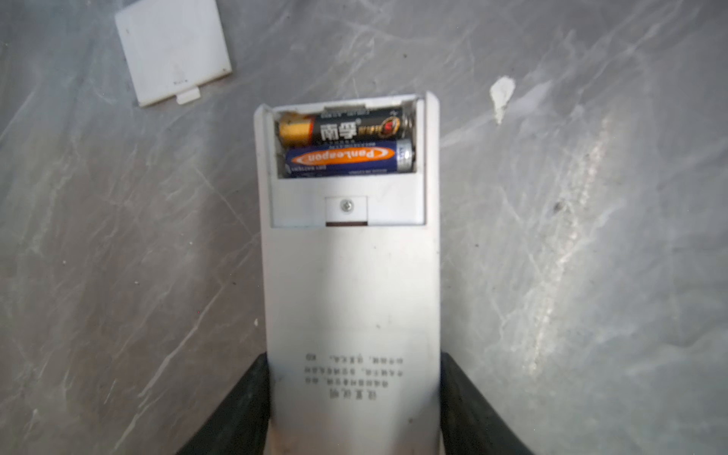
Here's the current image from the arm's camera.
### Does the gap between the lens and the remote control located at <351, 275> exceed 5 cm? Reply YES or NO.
YES

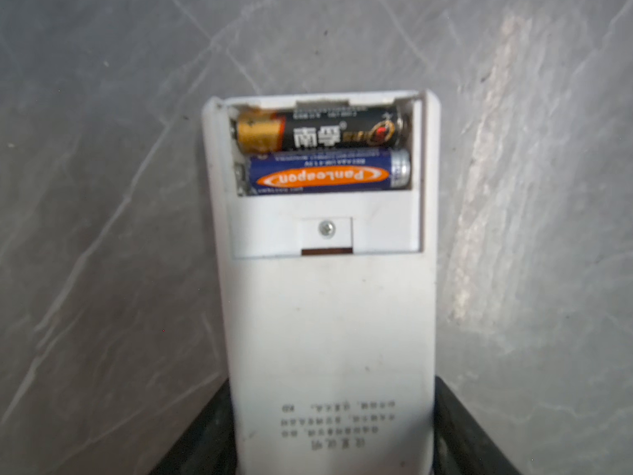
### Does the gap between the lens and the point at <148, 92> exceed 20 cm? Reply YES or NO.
NO

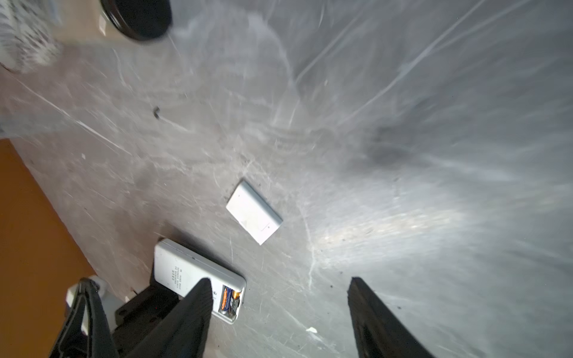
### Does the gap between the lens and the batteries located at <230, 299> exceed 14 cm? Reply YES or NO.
YES

